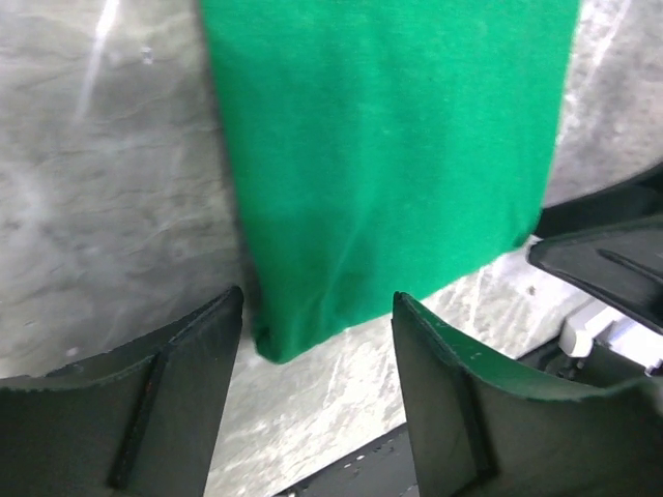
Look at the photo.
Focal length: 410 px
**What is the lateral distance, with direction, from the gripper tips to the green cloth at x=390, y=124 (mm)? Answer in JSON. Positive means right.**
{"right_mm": 29}

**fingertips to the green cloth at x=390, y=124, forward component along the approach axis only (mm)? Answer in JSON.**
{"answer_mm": 61}

